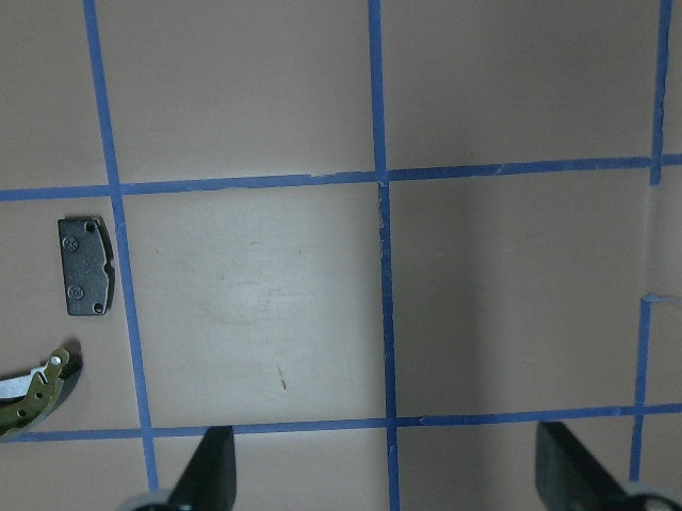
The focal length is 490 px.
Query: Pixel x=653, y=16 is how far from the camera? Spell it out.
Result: Forty-one centimetres.
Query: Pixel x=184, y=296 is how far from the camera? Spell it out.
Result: Forty-six centimetres.
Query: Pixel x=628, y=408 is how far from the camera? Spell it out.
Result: Forty-eight centimetres.
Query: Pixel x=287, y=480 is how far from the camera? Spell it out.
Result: Fifty centimetres.
